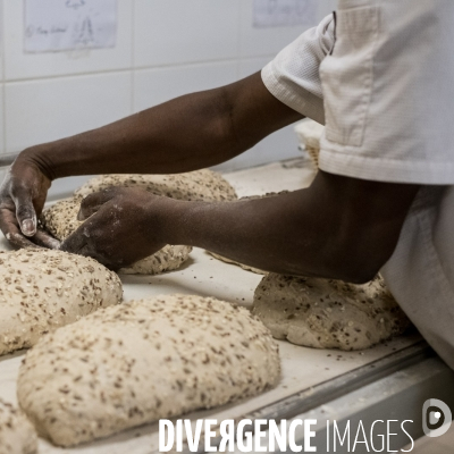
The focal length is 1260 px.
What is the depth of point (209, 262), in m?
1.858
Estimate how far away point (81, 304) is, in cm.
160.7
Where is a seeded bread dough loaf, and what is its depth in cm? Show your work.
Position in the image: (144, 366)
Edges: (17, 395), (271, 338)
Size in the image = sqrt((271 - 17)^2 + (395 - 338)^2) = 260 px
Physical size ≈ 29.0 cm
Depth = focal length * physical size / size in the image = 1260 * 29.0 / 260 = 140.5 cm
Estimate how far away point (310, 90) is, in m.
1.672
